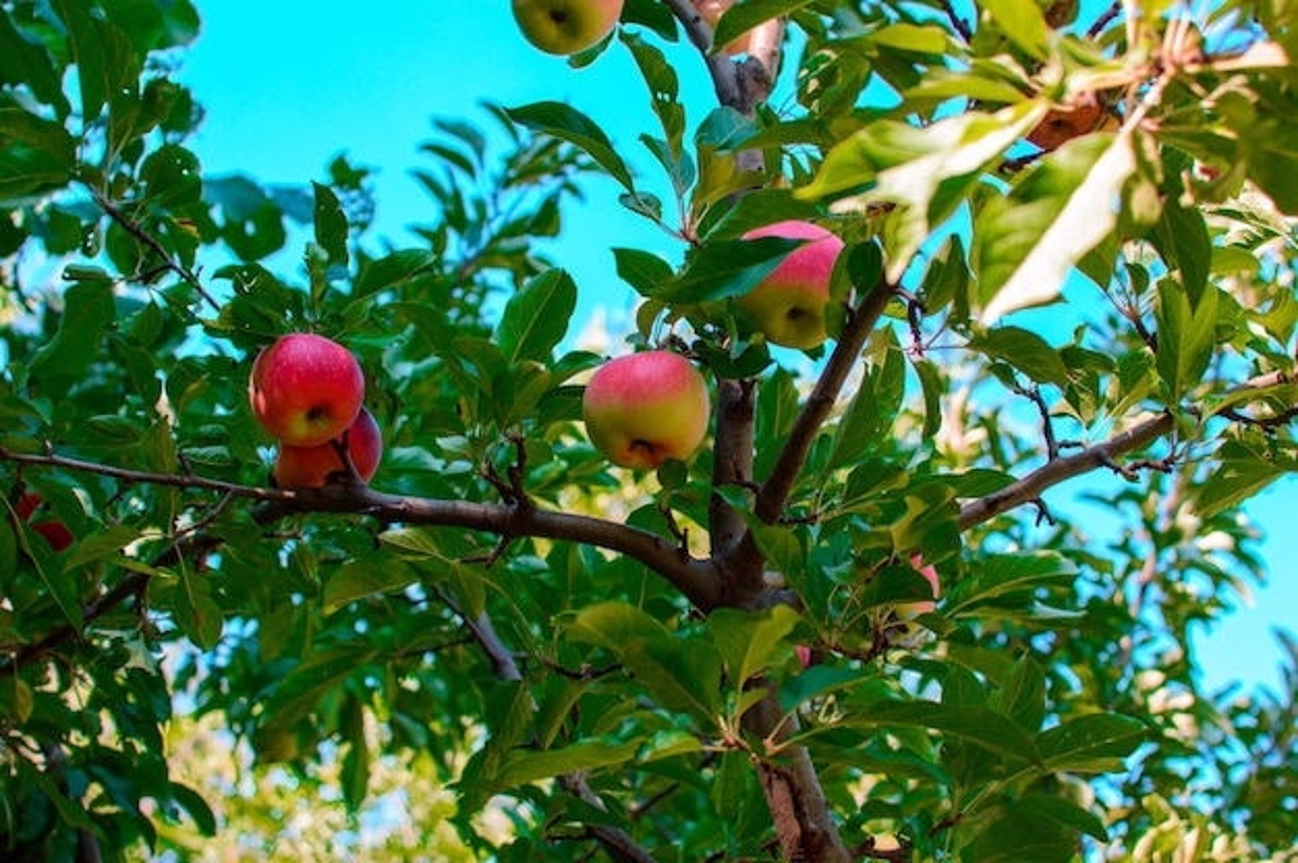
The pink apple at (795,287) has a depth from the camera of 1.115 m.
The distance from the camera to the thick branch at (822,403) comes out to 1.053 m.
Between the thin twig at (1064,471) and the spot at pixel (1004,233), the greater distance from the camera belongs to the thin twig at (1064,471).
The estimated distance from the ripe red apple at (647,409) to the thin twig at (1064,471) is 0.242 m.
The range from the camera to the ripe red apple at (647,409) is 1.128 m.
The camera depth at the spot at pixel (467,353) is 1.132 m.
